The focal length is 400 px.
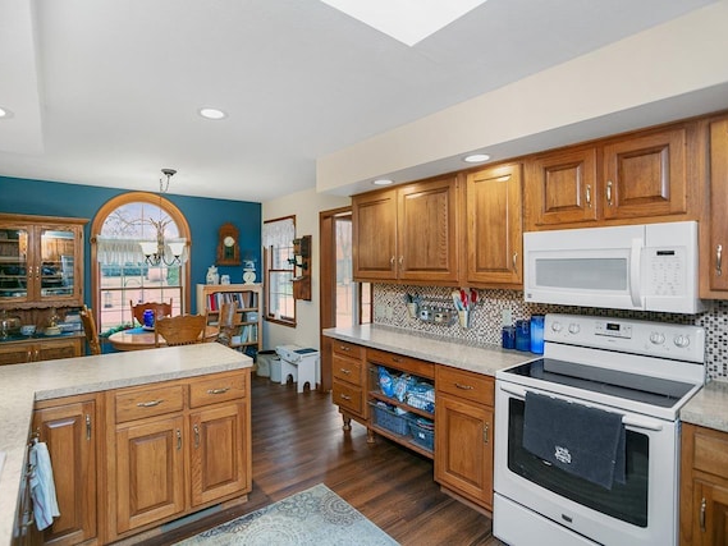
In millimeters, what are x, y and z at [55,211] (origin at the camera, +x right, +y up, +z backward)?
(-3606, 717, -4531)

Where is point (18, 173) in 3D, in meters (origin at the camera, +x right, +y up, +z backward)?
(-3.68, 1.06, -4.12)

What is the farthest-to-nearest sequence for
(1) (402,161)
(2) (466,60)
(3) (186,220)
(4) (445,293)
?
1. (3) (186,220)
2. (4) (445,293)
3. (1) (402,161)
4. (2) (466,60)

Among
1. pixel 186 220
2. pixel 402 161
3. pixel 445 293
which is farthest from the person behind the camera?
pixel 186 220

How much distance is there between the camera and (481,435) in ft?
7.69

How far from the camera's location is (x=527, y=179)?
2.44 meters

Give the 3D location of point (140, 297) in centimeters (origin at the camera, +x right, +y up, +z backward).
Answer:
(-297, -32, -517)

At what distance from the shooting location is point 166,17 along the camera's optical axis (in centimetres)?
152

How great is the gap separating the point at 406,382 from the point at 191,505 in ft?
5.18

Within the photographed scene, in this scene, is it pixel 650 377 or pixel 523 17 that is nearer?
pixel 523 17

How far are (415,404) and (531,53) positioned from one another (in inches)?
88.8

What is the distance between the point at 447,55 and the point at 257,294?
15.4 ft

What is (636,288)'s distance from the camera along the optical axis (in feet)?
6.41

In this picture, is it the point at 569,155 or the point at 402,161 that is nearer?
the point at 569,155

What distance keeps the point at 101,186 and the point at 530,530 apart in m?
5.45

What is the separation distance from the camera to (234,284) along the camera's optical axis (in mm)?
5778

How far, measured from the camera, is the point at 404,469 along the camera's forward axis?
294 centimetres

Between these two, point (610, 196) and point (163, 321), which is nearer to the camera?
point (610, 196)

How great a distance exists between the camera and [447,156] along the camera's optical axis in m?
2.49

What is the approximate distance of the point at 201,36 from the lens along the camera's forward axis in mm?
1659

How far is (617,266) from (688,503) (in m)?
1.05

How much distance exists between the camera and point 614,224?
6.86ft

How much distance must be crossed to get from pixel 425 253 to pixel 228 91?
5.70 ft
